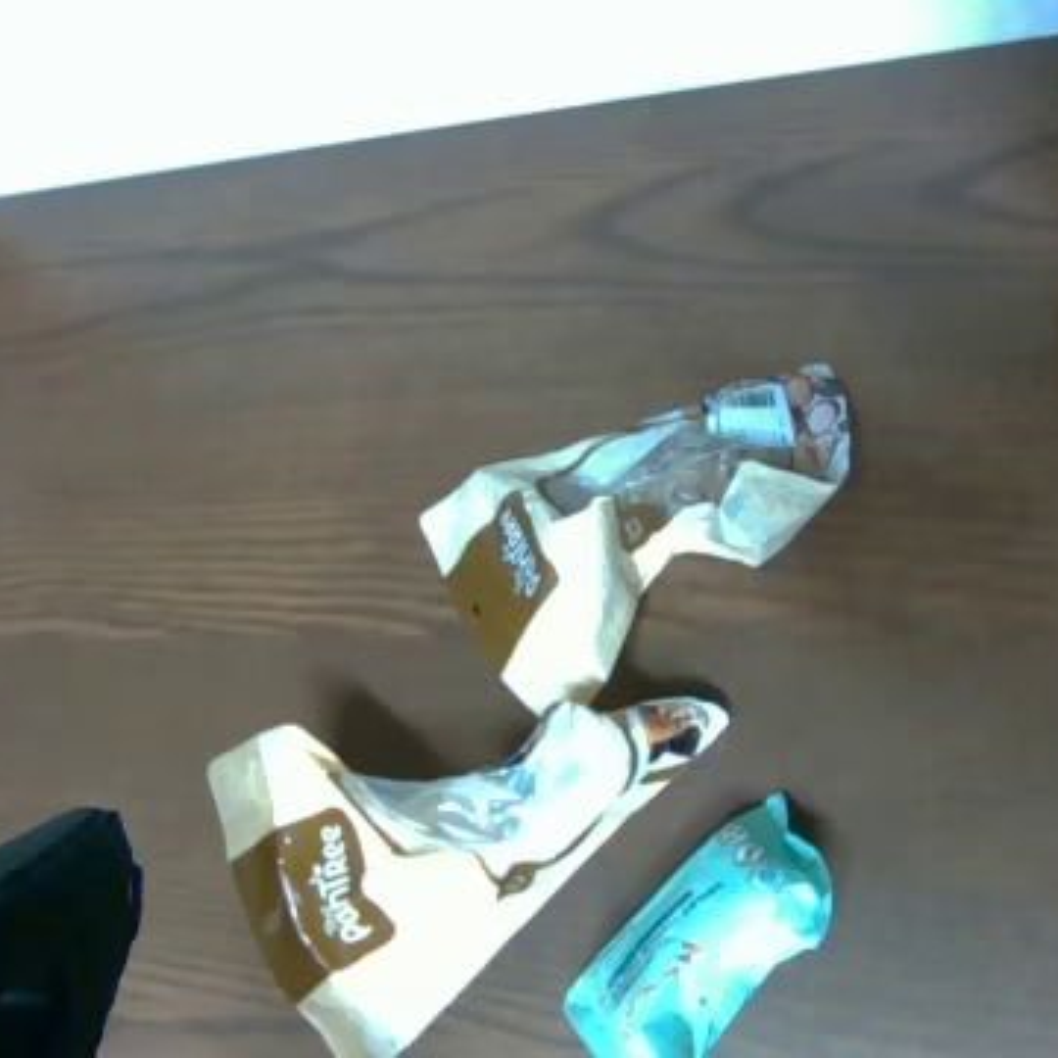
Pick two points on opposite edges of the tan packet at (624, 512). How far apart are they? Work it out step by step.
True size ≈ 21.4 cm
Edges: (475, 630), (814, 365)
Size in the image = √((814 − 475)² + (630 − 365)²) = 430 px
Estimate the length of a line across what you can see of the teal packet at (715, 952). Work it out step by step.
True size ≈ 5.2 cm
Edges: (658, 892), (753, 992)
Size in the image = √((753 − 658)² + (992 − 892)²) = 138 px
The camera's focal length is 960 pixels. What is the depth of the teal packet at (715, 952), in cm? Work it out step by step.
Depth = focal length × true size / size in the image = 960 × 5.2 / 138 = 36.2 cm
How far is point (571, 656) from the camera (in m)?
0.427
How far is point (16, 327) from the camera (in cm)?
66.3
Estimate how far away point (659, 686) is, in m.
0.449
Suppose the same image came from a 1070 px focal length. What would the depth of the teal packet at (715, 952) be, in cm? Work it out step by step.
Depth = focal length × true size / size in the image = 1070 × 5.2 / 138 = 40.3 cm
